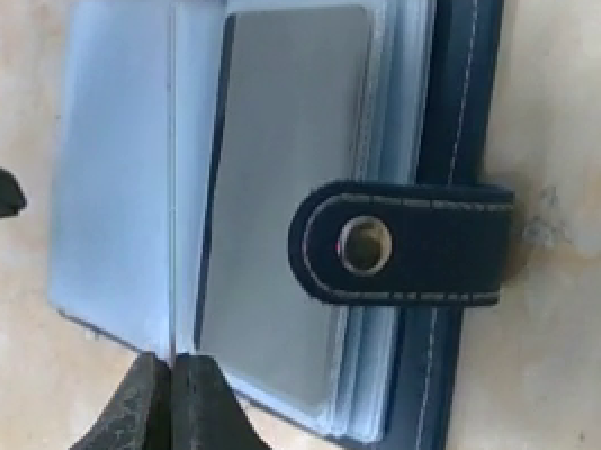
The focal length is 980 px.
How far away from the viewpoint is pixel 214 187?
0.243m

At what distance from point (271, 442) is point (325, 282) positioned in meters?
0.086

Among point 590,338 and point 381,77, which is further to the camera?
point 381,77

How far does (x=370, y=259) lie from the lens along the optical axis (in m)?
0.171

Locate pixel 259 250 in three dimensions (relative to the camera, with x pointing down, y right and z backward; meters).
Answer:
(0.006, -0.010, -0.227)

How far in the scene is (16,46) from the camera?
35.4 cm

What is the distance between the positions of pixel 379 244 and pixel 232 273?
71 mm

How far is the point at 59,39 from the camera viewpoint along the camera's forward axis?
330 mm

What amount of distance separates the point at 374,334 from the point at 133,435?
107 millimetres

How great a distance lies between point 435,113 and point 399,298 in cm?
4.4

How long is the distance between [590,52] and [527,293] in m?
0.045

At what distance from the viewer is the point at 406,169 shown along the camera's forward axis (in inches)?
7.80

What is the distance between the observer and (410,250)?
17.2 cm

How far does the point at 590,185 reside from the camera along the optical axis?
7.01 inches

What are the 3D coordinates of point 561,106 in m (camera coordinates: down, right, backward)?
(-0.022, 0.047, -0.183)

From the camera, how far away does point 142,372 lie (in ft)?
0.431

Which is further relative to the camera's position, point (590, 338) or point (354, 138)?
point (354, 138)

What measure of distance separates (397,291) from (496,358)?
0.033 m

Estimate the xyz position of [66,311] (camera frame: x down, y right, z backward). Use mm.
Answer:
(27, -74, -298)

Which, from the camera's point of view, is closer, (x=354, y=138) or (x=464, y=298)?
(x=464, y=298)

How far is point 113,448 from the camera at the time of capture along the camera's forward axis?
10.1cm
